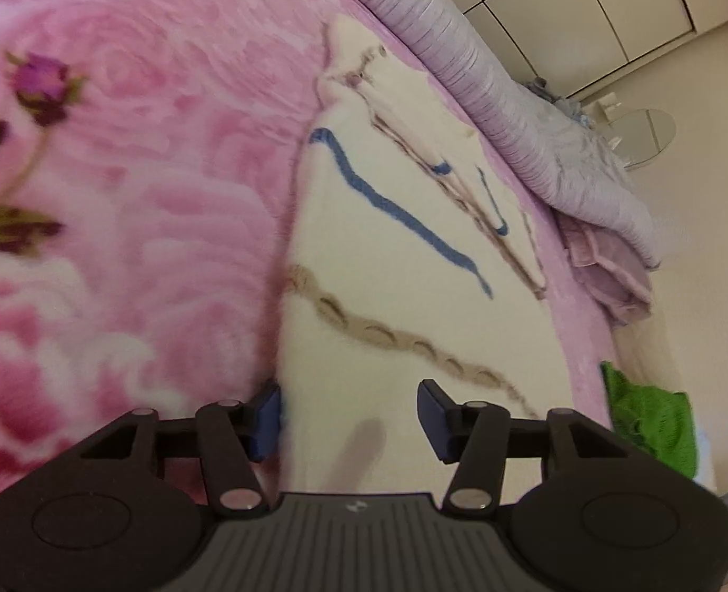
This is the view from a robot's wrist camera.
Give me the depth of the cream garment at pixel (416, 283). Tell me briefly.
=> Looks like 25.2 cm.
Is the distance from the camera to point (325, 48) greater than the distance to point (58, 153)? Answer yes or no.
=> yes
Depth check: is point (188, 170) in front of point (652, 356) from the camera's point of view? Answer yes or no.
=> yes
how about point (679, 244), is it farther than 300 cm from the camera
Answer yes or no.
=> no
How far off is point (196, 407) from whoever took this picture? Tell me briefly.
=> The camera is 12.1 cm from point (196, 407).
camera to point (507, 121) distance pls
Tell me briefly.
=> The camera is 74.3 cm from point (507, 121).
